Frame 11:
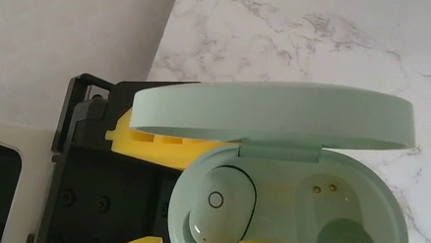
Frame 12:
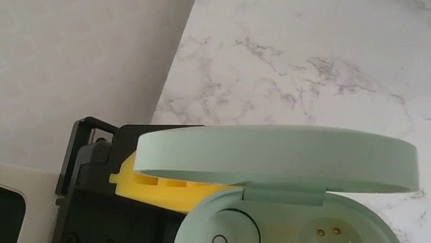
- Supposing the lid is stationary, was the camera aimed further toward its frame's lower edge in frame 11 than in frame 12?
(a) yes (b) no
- (a) yes
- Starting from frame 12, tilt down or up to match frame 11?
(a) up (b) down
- (b) down
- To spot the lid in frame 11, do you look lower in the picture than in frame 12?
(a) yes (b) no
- (b) no
